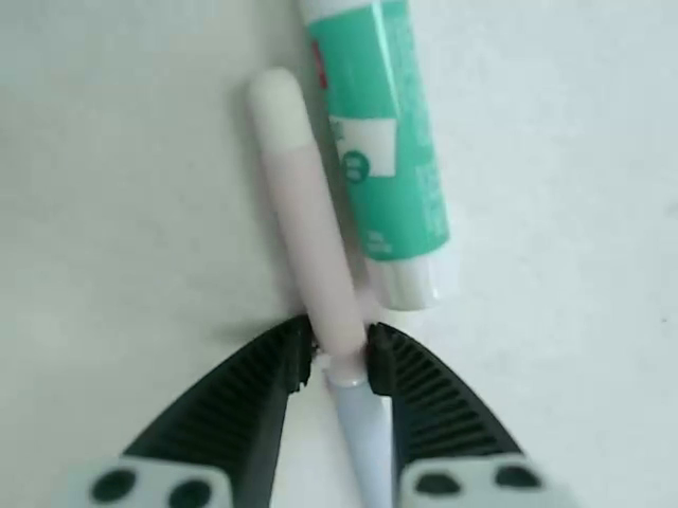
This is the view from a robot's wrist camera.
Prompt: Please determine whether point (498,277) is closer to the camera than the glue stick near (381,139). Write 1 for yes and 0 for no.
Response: 0

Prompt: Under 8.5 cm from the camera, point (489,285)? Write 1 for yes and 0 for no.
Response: 0

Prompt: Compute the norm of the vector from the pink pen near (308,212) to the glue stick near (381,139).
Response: approximately 24 mm

